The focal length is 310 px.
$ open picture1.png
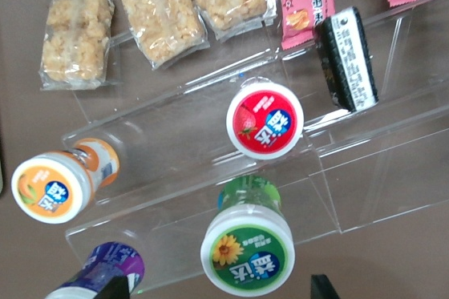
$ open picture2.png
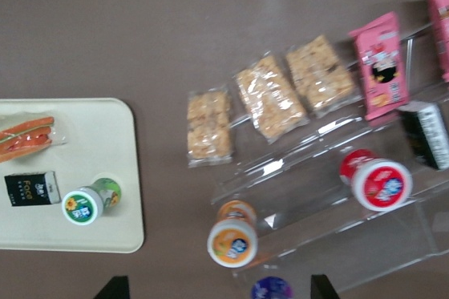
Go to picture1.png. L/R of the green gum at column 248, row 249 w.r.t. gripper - right
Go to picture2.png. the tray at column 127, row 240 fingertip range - 437 mm
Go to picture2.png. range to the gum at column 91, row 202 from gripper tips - 353 mm
